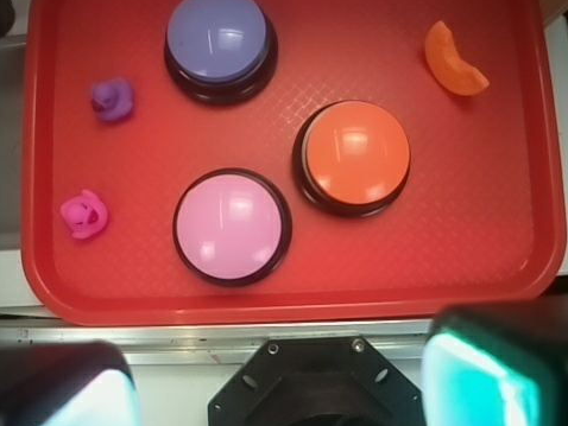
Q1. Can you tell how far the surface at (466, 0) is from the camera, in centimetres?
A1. about 31.3 centimetres

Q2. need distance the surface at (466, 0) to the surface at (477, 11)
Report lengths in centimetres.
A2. about 1.2 centimetres

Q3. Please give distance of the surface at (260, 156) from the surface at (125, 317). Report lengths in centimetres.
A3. about 15.4 centimetres

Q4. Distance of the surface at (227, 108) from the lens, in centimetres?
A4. about 30.1 centimetres

